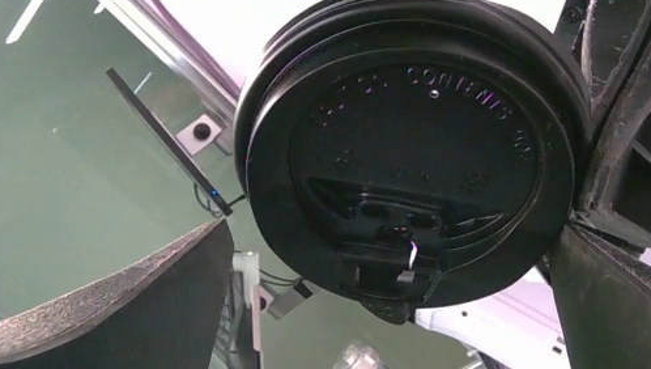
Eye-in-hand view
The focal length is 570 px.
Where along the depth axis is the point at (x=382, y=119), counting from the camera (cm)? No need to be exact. 12 centimeters
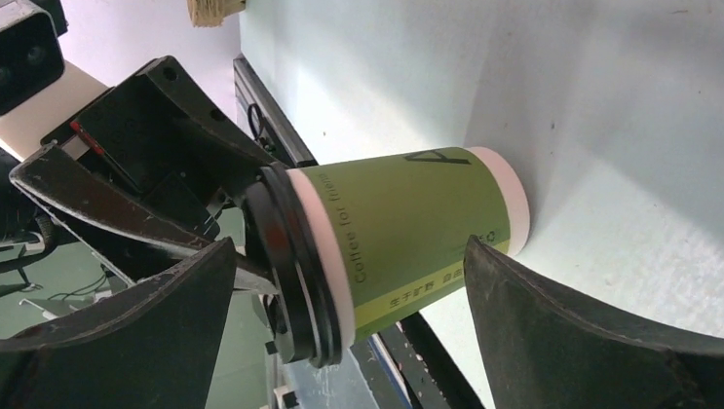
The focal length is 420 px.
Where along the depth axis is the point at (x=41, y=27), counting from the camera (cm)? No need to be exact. 18 centimeters
